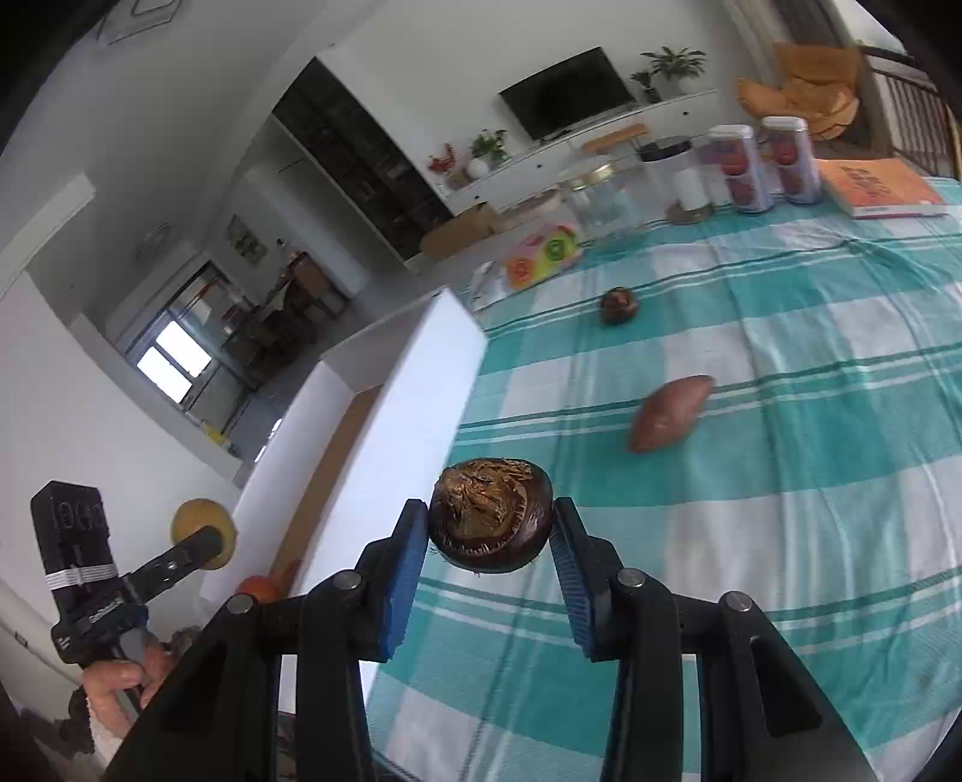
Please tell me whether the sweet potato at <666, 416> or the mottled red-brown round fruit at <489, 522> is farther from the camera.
sweet potato
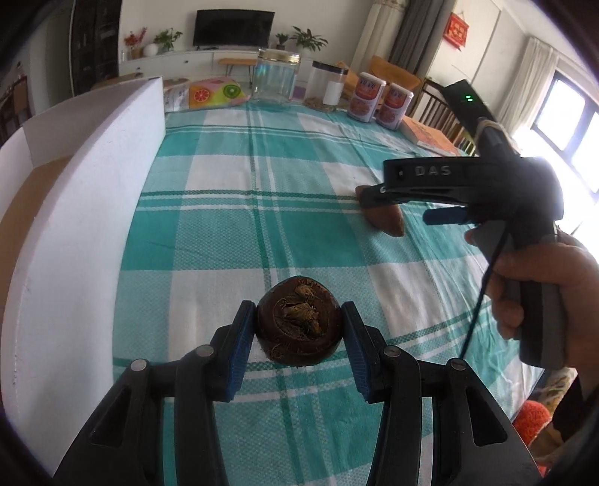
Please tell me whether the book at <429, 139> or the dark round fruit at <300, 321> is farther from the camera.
book
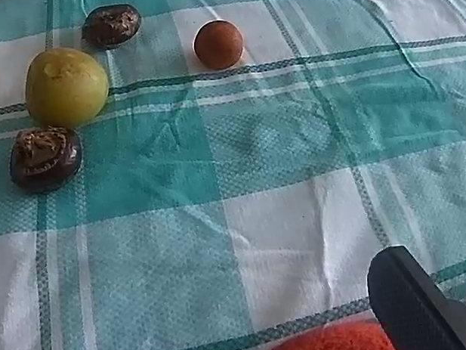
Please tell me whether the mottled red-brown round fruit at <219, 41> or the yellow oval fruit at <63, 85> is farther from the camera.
mottled red-brown round fruit
